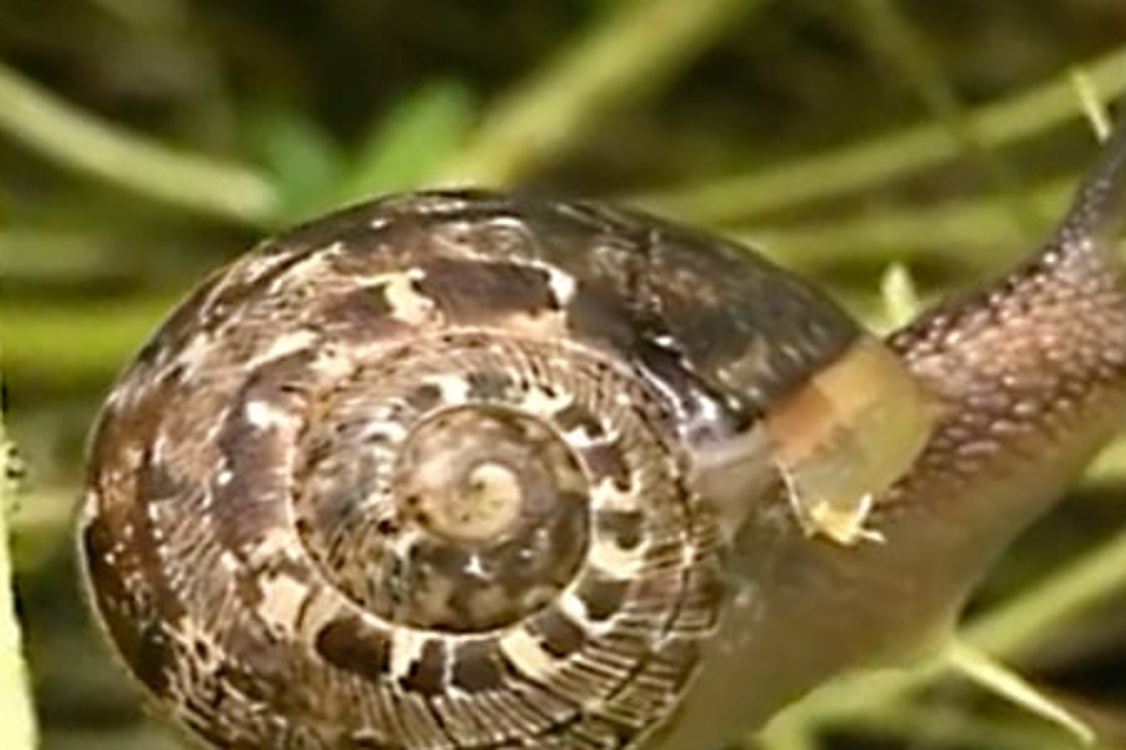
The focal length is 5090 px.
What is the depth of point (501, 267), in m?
0.19
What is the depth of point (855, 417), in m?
0.20
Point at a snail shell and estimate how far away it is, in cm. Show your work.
Position in the image: (462, 492)
Edge pixels: (103, 619), (880, 350)
Size in the image = sqrt((880 - 103)**2 + (619 - 350)**2) = 822 px
Physical size ~ 3.1 cm
Distance = focal length * physical size / size in the image = 5090 * 3.1 / 822 = 19.2 cm
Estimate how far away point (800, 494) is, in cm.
20.1
